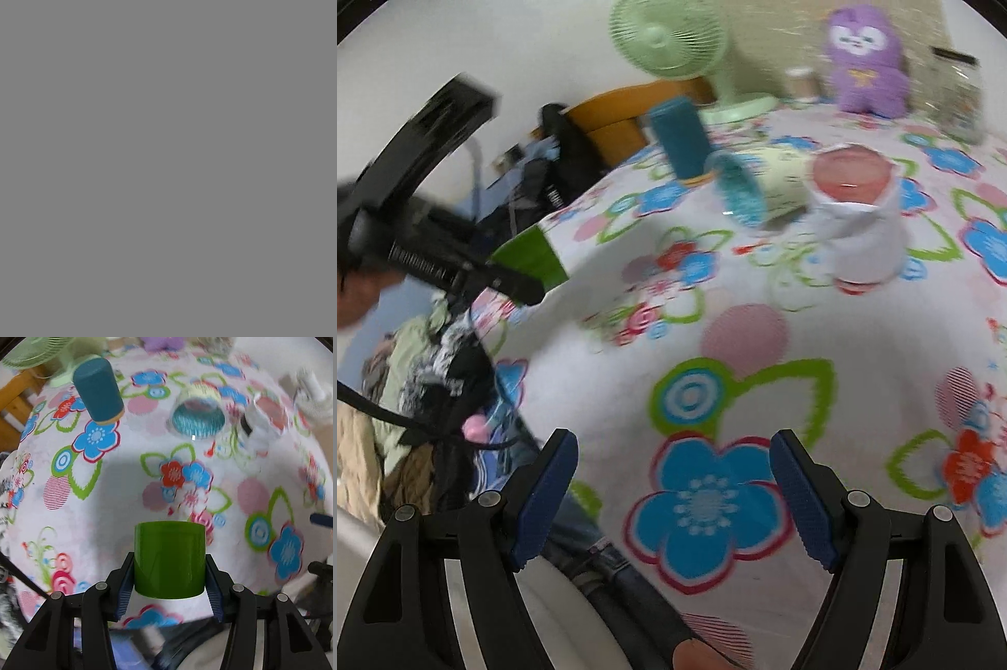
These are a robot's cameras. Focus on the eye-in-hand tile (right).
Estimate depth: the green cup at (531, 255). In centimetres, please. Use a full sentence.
The distance from the camera to the green cup at (531, 255) is 19.3 centimetres.
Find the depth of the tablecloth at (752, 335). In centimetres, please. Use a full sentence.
The range from the camera to the tablecloth at (752, 335) is 19.4 centimetres.
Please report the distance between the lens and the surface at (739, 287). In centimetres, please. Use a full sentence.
The distance between the camera and the surface at (739, 287) comes out to 22.3 centimetres.
